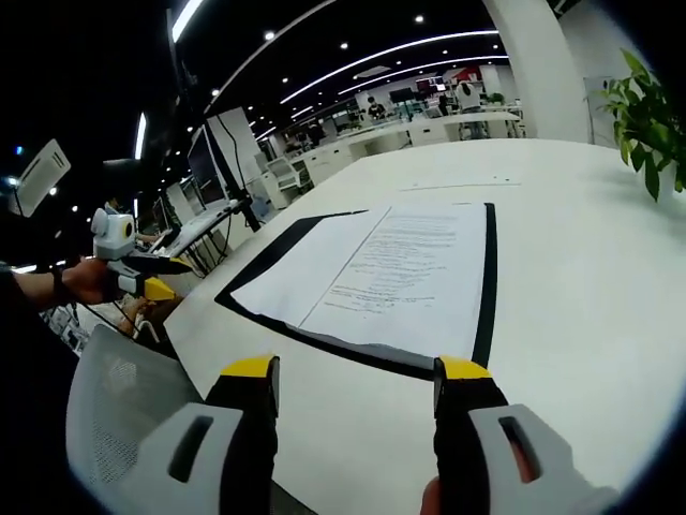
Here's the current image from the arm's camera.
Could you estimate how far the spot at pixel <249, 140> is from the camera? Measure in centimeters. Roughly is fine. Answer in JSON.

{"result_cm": 403}

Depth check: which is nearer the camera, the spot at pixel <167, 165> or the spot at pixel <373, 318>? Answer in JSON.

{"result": "spot at pixel <373, 318>"}

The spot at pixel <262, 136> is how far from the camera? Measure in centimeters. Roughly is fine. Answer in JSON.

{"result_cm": 481}

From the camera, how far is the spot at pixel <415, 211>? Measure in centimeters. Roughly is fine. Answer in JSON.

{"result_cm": 39}

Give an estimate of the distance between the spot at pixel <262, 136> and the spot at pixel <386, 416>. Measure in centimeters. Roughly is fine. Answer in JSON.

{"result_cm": 616}

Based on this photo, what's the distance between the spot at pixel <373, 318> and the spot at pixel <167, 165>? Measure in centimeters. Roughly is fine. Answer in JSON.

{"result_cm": 624}

